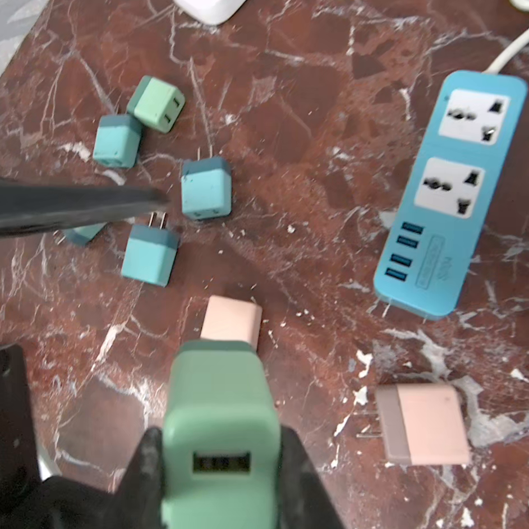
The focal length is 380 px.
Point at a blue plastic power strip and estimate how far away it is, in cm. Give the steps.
Location: (436, 229)
Edges: (408, 310), (489, 74)
Apparent span = √((489 − 408)² + (310 − 74)²) = 250 px
Physical span ≈ 16.2 cm
Distance = focal length × physical span ÷ apparent span = 380 × 16.2 ÷ 250 = 24.6 cm
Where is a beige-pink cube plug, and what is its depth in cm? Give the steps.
Location: (234, 317)
Edges: (205, 316), (260, 327)
Apparent span = √((260 − 205)² + (327 − 316)²) = 56 px
Physical span ≈ 4.3 cm
Distance = focal length × physical span ÷ apparent span = 380 × 4.3 ÷ 56 = 29.2 cm
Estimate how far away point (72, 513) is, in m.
0.128
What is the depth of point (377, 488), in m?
0.252
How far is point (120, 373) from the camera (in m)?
0.350
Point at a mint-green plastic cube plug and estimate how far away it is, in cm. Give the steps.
Location: (156, 105)
Edges: (135, 92), (178, 116)
Apparent span = √((178 − 135)² + (116 − 92)²) = 49 px
Physical span ≈ 5.0 cm
Distance = focal length × physical span ÷ apparent span = 380 × 5.0 ÷ 49 = 38.8 cm
